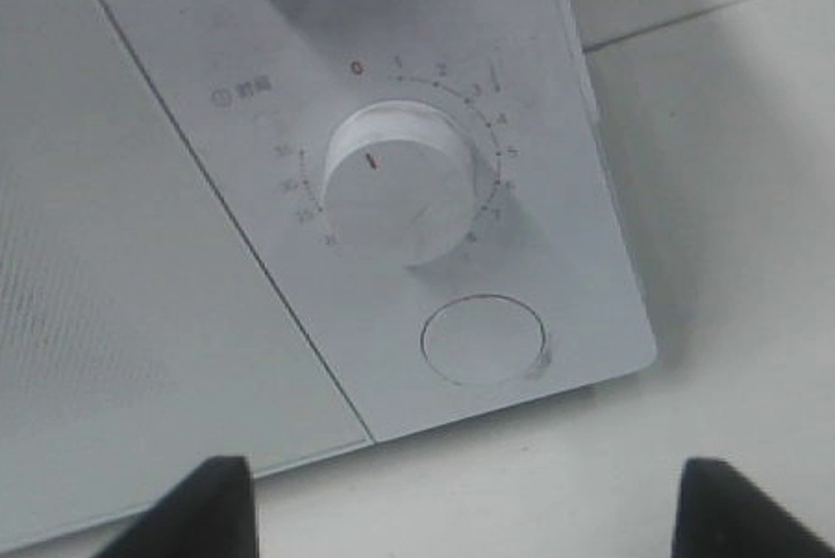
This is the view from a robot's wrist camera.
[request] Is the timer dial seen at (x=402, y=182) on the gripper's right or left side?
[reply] left
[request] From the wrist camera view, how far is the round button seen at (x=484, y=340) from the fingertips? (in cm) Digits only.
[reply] 14.8
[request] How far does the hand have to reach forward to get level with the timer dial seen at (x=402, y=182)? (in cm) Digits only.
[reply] 10.7
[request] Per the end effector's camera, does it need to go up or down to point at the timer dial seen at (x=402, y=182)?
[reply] up
